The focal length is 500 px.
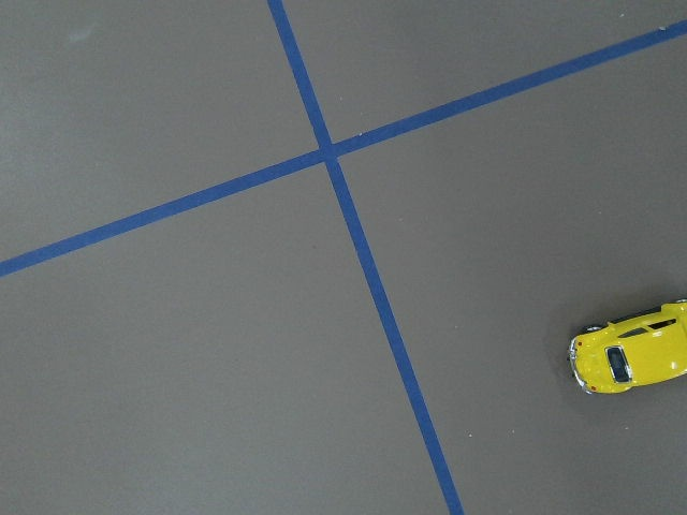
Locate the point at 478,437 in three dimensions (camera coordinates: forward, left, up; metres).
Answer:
(0.371, -0.100, -0.132)

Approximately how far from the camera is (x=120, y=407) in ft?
1.21

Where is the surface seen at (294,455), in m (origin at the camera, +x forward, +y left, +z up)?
(0.370, 0.036, -0.146)

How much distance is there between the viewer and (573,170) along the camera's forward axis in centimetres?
36.8

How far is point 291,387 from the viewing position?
14.53 inches

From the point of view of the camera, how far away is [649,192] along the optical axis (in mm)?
368

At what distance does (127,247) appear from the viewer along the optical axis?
1.200 ft

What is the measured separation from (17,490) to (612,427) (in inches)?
17.59

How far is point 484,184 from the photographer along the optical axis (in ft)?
1.21

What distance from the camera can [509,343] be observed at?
14.57 inches

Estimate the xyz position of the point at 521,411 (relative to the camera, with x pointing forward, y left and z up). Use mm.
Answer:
(371, -132, -113)

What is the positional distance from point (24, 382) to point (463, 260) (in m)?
0.34

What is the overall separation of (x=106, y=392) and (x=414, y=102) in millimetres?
312

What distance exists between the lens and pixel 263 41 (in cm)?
36.3

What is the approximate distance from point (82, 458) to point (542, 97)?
1.422ft

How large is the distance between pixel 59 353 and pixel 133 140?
0.547 ft

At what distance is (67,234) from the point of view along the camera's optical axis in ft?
1.20

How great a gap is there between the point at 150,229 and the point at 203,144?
0.240ft
